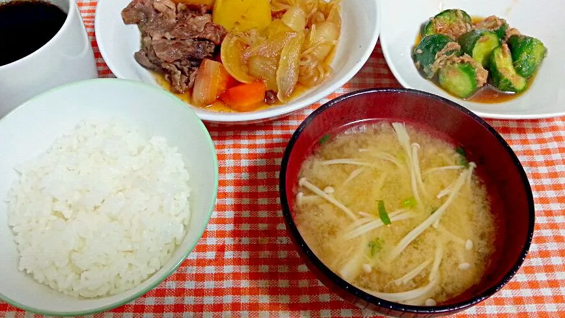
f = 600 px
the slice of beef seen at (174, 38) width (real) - 4.8 centimeters
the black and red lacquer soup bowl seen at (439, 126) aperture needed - 11.8 centimeters
